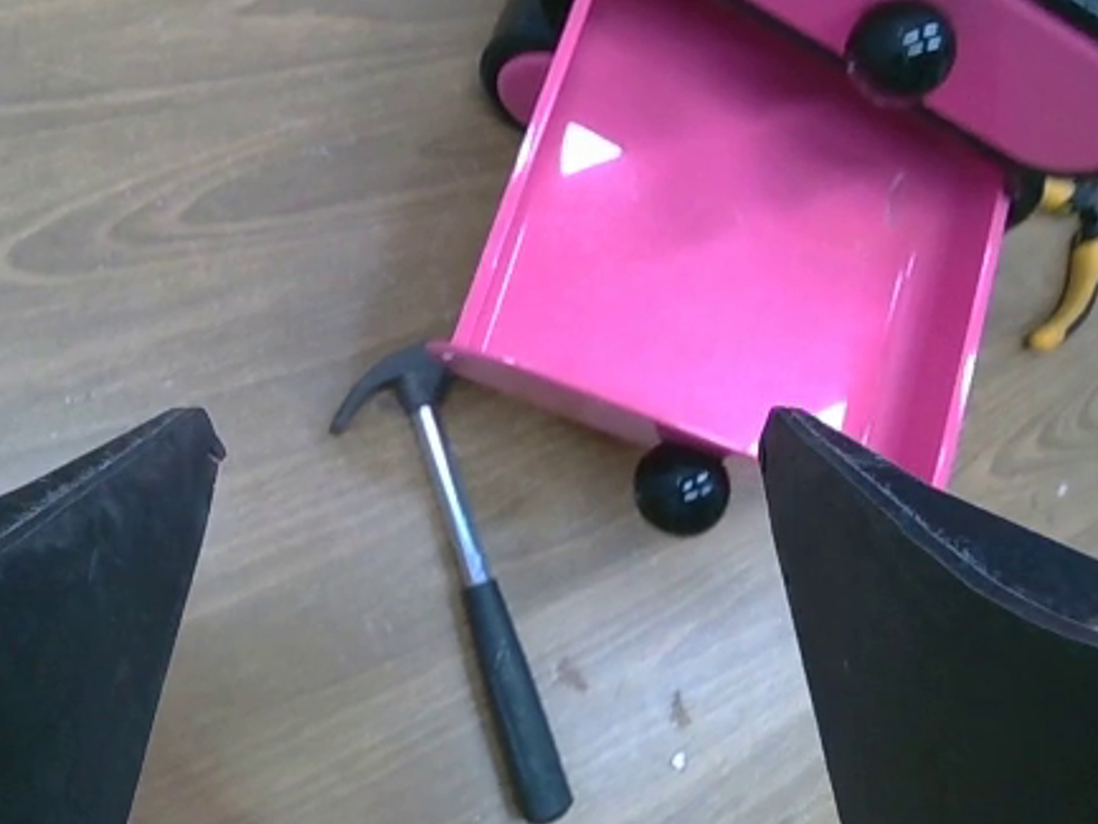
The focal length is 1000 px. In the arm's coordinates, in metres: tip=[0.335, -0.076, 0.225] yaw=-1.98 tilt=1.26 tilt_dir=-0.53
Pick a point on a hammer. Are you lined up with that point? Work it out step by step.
Hammer: pixel (419, 381)
Going straight down, the gripper lands at: (289, 569)
Error right in the image: about 0.039 m
Error up in the image: about 0.064 m
Image right, in the arm's axes = (cos(yaw), sin(yaw)) = (cos(-1.98), sin(-1.98)) = (-0.398, -0.917)
Image up, in the arm's axes = (-sin(yaw), cos(yaw)) = (0.917, -0.398)
Move = error right * image right + error up * image up = 0.039 * (-0.398, -0.917) + 0.064 * (0.917, -0.398) = (0.043, -0.061) m
Target = tip + move = (0.335, -0.076) + (0.043, -0.061) = (0.378, -0.137) m
Length of the move = sqrt(0.043^2 + (-0.061)^2) = 0.075 m
Lined up (within 0.02 m)? 0.075 >= 0.02, so no
